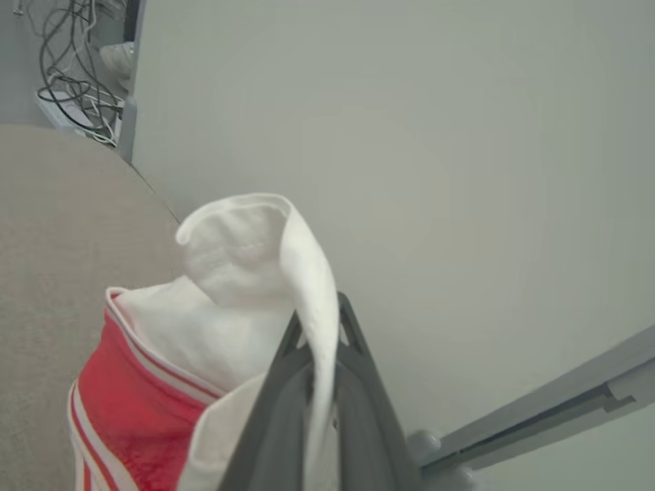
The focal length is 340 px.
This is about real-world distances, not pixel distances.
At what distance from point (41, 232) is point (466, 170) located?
441 mm

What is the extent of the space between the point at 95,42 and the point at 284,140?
3.684ft

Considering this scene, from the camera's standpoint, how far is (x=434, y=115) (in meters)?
0.42

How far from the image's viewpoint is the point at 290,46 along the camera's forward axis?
519 millimetres

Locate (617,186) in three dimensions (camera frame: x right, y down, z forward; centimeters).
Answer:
(27.7, -5.7, 32.7)

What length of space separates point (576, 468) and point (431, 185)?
1.345ft

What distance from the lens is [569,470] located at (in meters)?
0.41

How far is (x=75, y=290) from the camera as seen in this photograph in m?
0.27

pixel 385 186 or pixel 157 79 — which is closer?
pixel 385 186

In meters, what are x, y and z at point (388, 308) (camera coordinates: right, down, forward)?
(0.093, 0.098, 0.516)

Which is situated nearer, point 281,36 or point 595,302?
point 595,302

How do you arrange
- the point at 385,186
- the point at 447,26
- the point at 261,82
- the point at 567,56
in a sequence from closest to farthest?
the point at 567,56 → the point at 447,26 → the point at 385,186 → the point at 261,82

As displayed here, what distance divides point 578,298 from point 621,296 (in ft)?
0.12

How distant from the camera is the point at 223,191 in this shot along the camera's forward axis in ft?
2.28

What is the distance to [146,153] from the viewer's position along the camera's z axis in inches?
33.41

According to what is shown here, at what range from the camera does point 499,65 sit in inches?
14.40

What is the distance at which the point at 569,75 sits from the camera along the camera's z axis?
0.33m

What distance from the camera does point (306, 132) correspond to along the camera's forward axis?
0.54 m

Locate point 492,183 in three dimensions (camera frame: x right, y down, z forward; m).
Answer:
(0.187, -0.070, 0.394)

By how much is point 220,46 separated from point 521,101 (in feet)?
1.64

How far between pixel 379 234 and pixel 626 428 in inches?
14.78

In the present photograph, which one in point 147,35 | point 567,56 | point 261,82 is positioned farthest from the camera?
point 147,35
